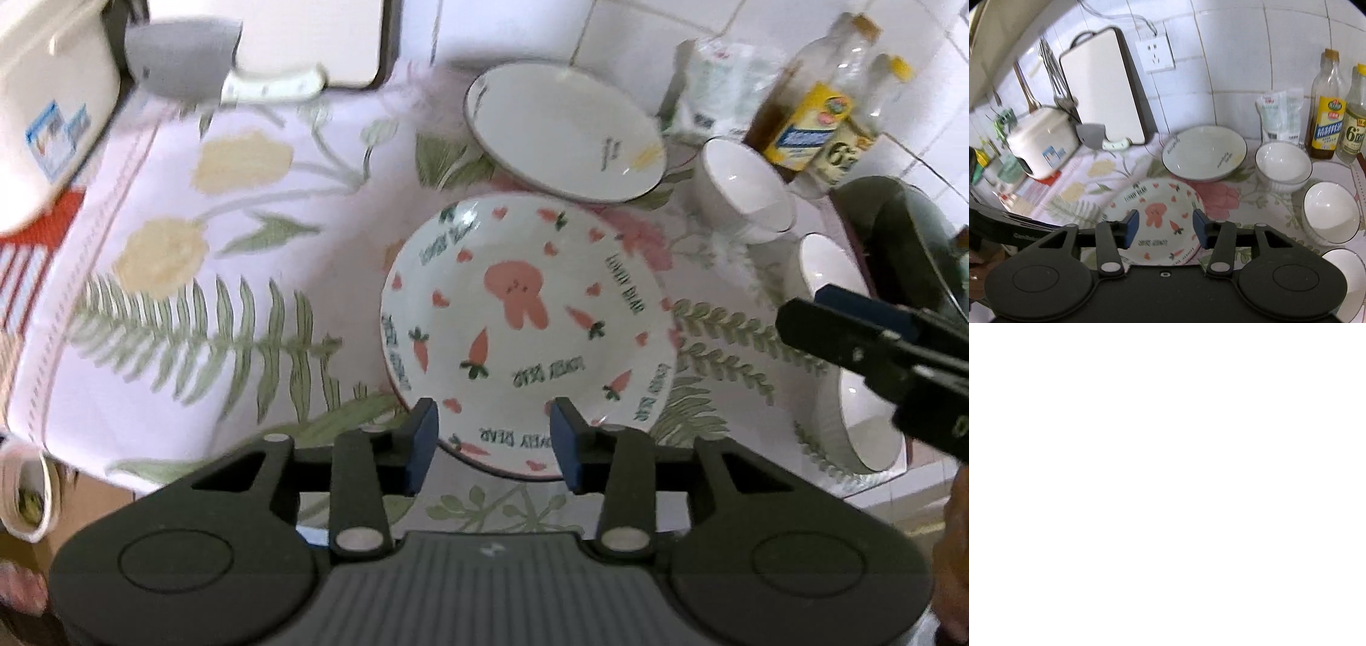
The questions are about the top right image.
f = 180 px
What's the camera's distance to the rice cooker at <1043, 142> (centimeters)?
52.5 cm from the camera.

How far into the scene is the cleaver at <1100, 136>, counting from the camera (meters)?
Somewhere near 0.604 m.

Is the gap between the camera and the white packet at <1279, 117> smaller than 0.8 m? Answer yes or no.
Yes

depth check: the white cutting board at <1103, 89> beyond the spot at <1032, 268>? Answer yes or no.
Yes

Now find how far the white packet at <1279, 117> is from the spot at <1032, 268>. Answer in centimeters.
Estimated: 46.1 cm.

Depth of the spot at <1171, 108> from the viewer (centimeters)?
About 50.6 cm from the camera.

